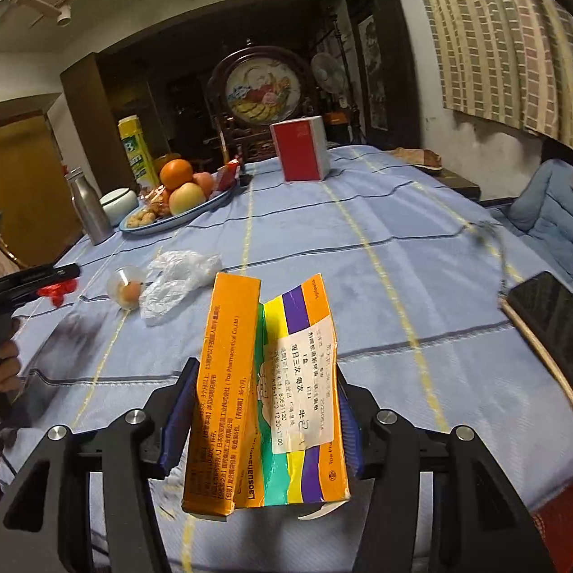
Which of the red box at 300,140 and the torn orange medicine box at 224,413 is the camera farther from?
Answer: the red box
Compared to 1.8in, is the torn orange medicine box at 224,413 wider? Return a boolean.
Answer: false
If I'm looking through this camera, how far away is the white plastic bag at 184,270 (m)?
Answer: 0.320m
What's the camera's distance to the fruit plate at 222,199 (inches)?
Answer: 22.7in
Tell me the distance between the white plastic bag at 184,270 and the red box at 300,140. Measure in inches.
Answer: 15.8in
